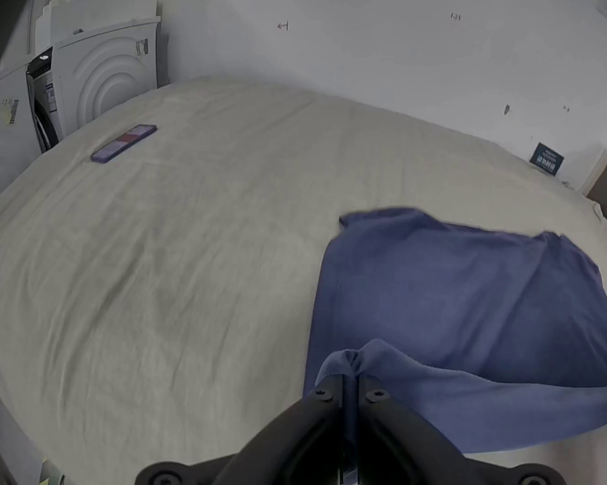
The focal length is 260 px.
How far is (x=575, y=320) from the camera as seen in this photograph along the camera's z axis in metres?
0.242

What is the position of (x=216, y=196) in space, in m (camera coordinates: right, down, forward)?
(-0.126, -0.067, 0.364)

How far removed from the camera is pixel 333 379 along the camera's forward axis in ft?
0.322

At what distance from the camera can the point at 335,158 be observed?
0.474 meters

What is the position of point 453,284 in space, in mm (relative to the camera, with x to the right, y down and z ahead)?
(189, 52, 286)

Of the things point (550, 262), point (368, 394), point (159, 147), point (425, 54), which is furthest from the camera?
point (425, 54)

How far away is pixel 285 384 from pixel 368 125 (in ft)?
2.217

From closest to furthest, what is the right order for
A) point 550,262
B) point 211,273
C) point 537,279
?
point 211,273
point 537,279
point 550,262

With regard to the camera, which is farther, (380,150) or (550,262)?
(380,150)

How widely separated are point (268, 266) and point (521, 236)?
45.8 centimetres

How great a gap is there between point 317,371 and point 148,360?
0.158 metres

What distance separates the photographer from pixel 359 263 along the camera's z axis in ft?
0.967

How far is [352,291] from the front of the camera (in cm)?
26.9

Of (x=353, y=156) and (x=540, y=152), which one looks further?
(x=540, y=152)

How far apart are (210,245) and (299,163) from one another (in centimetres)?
22.6

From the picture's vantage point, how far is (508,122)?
793mm

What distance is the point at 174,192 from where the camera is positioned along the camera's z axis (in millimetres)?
366

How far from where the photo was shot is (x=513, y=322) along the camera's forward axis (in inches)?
9.68

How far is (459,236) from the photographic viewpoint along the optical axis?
336 mm

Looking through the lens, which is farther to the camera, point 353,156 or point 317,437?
point 353,156

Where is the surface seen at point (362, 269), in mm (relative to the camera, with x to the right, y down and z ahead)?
(68, 31, 290)

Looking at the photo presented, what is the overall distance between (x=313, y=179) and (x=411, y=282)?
0.226 m

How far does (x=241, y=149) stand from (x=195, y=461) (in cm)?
47.1
